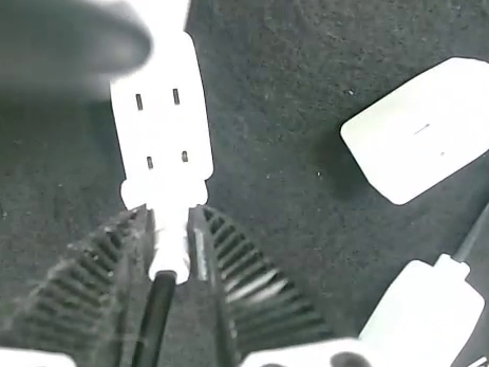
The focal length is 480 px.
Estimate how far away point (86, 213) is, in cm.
18.7
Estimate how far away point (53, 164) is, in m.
0.178
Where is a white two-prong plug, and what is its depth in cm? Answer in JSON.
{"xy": [158, 102], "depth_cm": 14.0}
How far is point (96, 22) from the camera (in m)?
0.141
